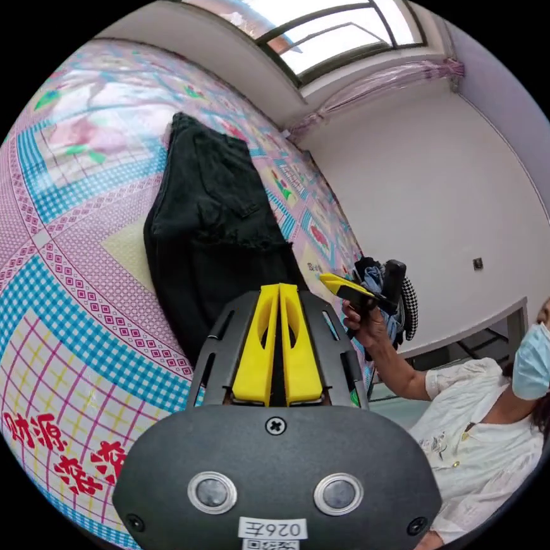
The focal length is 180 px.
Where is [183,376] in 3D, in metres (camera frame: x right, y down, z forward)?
(-0.089, 0.094, 0.139)

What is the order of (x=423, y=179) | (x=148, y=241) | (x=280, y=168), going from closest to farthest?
(x=148, y=241), (x=280, y=168), (x=423, y=179)

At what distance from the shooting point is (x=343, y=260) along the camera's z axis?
2.844ft

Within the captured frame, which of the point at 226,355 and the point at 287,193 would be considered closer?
the point at 226,355

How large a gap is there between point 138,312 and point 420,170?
186.4 centimetres

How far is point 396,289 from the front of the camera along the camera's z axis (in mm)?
298

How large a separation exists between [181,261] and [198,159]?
0.203 meters

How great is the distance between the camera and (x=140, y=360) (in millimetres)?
116

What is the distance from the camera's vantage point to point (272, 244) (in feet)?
1.072

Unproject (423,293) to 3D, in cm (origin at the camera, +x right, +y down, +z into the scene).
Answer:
(115.2, 12.2, 108.0)

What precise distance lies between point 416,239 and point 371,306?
1.302m

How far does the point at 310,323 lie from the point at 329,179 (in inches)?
71.98

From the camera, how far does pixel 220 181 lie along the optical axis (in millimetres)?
290

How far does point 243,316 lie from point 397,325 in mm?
989

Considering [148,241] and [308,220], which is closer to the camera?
[148,241]

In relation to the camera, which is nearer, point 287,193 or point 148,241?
point 148,241

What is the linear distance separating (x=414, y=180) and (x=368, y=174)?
410 millimetres

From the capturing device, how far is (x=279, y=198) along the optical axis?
20.83 inches

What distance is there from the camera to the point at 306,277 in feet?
1.426

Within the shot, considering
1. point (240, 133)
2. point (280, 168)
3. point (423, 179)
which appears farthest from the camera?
point (423, 179)

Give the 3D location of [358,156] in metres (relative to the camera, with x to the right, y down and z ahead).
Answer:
(0.767, -1.131, 1.356)

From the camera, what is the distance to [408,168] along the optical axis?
43.40 inches

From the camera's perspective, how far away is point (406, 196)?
45.11 inches
